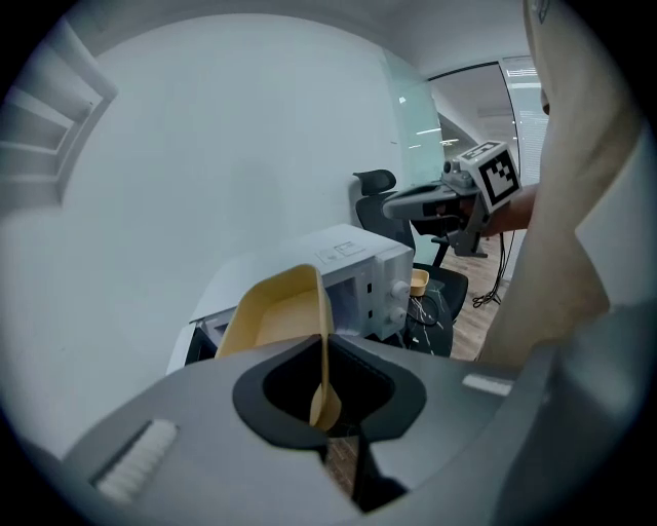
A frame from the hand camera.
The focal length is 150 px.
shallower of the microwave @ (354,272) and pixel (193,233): The microwave @ (354,272).
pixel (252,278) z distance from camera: 29.4 cm.
